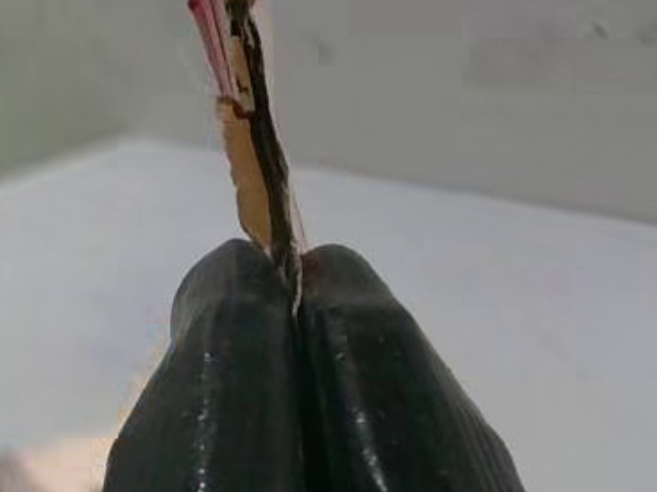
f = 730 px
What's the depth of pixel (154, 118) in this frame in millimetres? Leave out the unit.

850

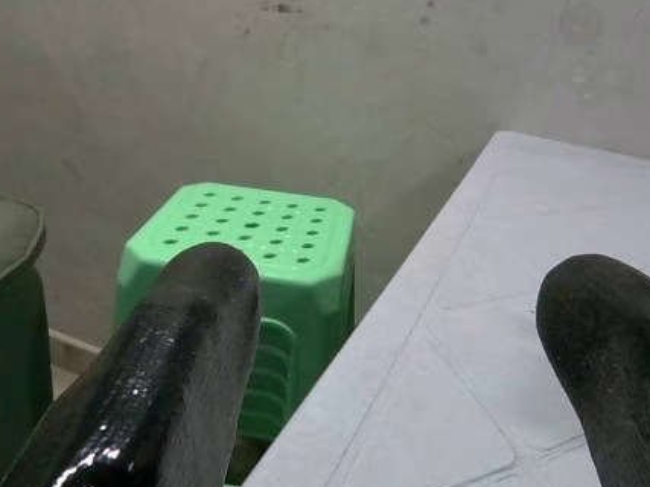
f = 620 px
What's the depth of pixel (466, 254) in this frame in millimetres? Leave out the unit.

450

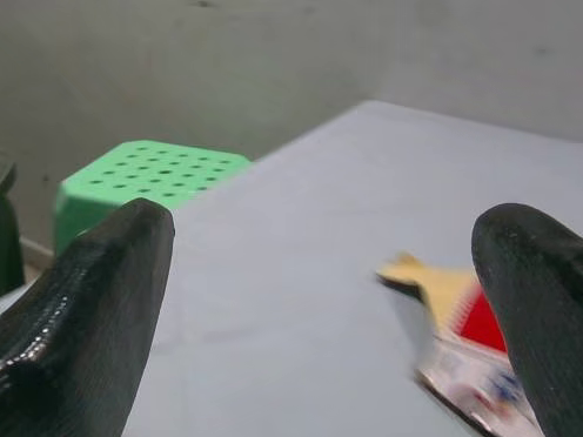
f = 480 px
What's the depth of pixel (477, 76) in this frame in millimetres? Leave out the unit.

825

